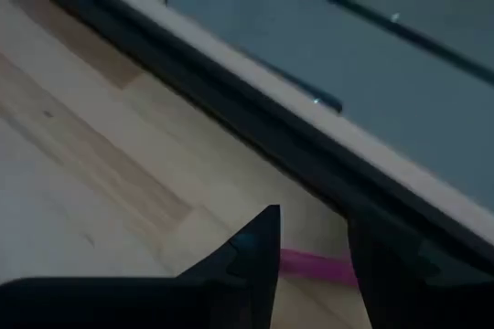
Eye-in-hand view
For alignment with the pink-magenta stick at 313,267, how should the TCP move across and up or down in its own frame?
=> 0.1 centimeters to the right / 2.7 centimeters down
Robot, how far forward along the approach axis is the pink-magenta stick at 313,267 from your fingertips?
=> 0.5 centimeters
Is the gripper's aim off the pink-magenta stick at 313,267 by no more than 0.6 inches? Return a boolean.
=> false
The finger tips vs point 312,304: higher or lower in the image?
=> higher
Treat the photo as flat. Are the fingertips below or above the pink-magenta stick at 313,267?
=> above
